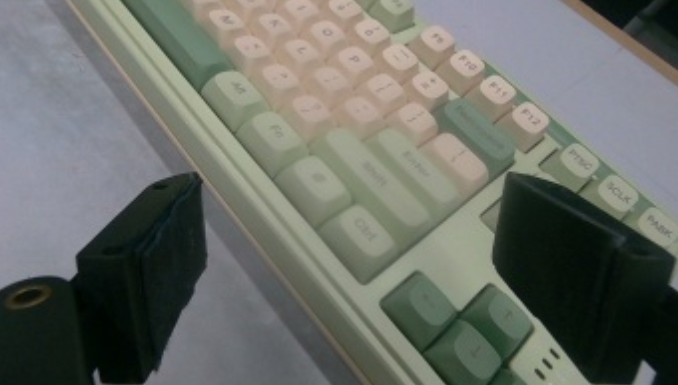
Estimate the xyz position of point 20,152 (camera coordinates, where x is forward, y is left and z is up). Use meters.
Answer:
(0.146, 0.112, 0.014)

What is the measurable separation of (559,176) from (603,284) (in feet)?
0.419

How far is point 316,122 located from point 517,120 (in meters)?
0.091

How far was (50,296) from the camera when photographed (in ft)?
0.207

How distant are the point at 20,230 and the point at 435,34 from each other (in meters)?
0.188

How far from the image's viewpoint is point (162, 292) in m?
0.074

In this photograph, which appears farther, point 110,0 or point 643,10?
point 643,10

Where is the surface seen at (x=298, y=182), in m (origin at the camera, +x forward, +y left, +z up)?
(0.145, 0.014, 0.003)

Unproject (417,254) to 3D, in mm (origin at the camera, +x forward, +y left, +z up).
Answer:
(149, -27, -21)

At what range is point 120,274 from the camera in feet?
0.209

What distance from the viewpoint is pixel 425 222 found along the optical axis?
151 millimetres

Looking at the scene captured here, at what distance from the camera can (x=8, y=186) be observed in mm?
138

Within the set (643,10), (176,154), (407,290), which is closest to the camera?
(407,290)

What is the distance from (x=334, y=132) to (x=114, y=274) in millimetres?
106

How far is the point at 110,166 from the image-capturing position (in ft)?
0.508

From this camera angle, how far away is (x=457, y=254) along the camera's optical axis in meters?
0.154

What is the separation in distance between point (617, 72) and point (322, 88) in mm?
285

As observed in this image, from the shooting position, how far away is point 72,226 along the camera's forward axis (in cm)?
13.8

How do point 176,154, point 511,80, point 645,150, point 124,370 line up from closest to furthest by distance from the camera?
point 124,370, point 176,154, point 511,80, point 645,150

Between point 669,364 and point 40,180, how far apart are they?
171 mm

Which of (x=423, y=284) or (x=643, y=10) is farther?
(x=643, y=10)

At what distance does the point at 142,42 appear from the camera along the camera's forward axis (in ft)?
0.547

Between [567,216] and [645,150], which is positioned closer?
[567,216]
